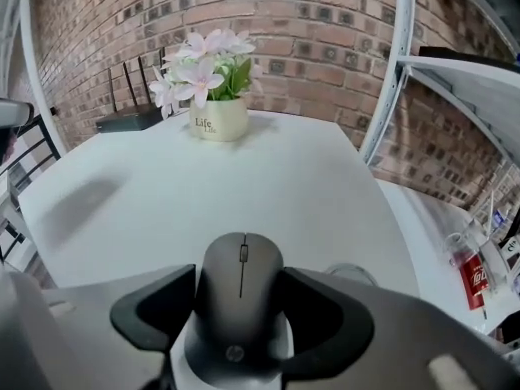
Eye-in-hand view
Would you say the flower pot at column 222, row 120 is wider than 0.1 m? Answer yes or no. No.
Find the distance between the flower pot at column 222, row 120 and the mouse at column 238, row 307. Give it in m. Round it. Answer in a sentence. The flower pot at column 222, row 120 and the mouse at column 238, row 307 are 0.28 m apart.
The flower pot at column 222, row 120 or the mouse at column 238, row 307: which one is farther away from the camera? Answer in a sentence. Between the flower pot at column 222, row 120 and the mouse at column 238, row 307, the more distant from the lens is the flower pot.
